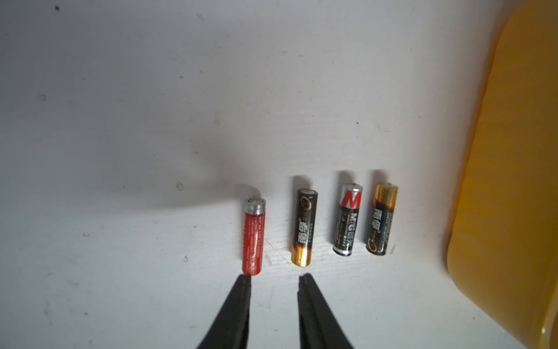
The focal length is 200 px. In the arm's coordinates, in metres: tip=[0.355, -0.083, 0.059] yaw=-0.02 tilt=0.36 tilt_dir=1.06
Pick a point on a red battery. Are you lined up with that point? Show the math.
Red battery: pixel (254, 205)
Where the gripper would land: (266, 241)
Gap right in the image ~ -0.008 m
Gap up in the image ~ 0.025 m
Image right, in the arm's axes = (cos(yaw), sin(yaw)) = (cos(-0.02), sin(-0.02)) = (1.000, -0.020)
Image up, in the arm's axes = (-sin(yaw), cos(yaw)) = (0.020, 1.000)
Move = gap right * image right + gap up * image up = -0.008 * (1.000, -0.020) + 0.025 * (0.020, 1.000) = (-0.007, 0.025) m
Target = tip + move = (0.355, -0.083) + (-0.007, 0.025) = (0.348, -0.058) m
Length of the move = sqrt((-0.007)**2 + 0.025**2) = 0.026 m
Lined up (within 0.02 m)? 0.026 >= 0.02, so no
